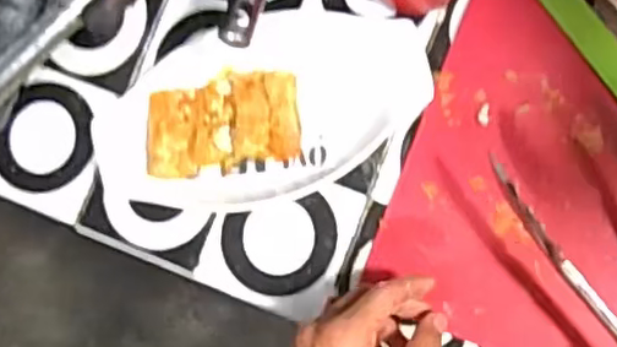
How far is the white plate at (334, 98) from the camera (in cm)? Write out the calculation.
Opposite edges: (98, 167), (427, 57)
True size: about 24.8 cm
Apparent size = sqrt((427 - 98)^2 + (167 - 57)^2) = 347 px
Focal length: about 760 px
Depth = focal length * true size / apparent size = 760 * 24.8 / 347 = 54.3 cm
